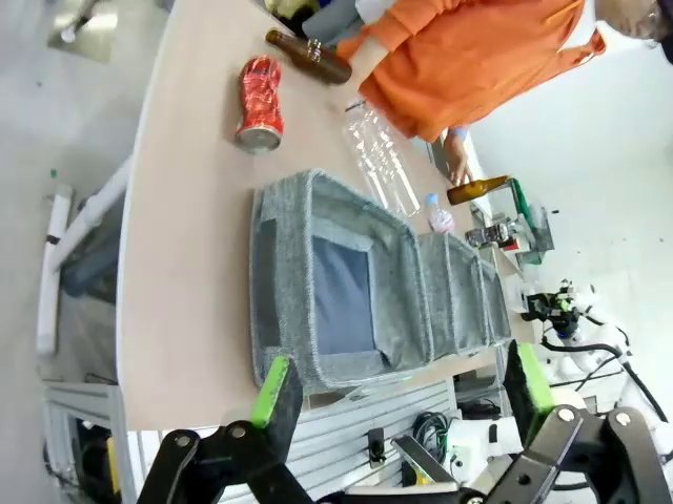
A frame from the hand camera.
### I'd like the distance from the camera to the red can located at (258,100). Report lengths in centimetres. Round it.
42 cm.

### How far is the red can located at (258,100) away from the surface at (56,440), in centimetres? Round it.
92 cm.

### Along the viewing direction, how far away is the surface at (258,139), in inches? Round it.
17 in.

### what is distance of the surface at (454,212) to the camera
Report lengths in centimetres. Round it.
116 cm.

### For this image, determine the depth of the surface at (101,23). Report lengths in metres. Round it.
1.12 m.

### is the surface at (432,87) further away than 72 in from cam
No.

